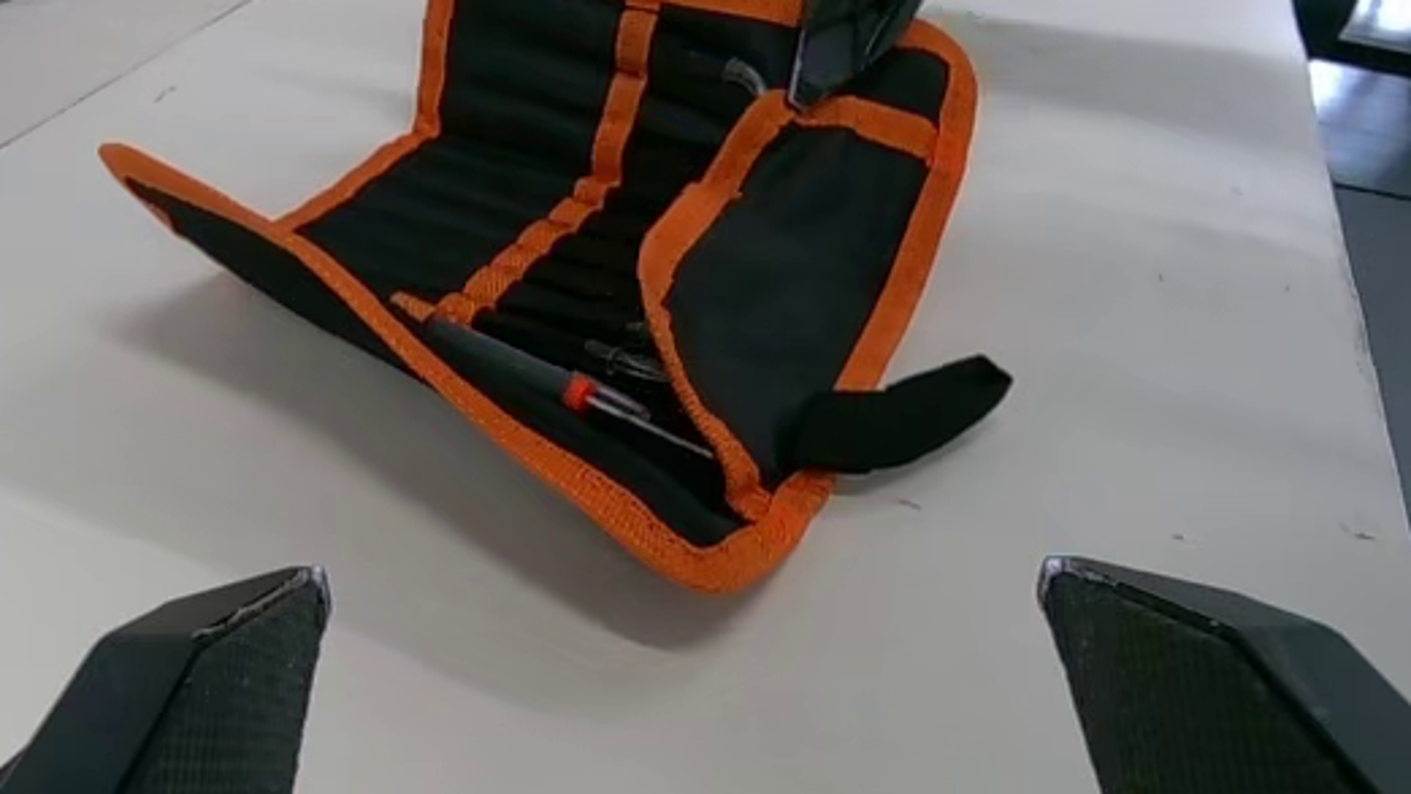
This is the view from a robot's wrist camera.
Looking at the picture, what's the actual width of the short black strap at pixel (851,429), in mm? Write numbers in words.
Seventeen millimetres
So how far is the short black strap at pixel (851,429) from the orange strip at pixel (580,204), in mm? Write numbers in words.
One hundred fifteen millimetres
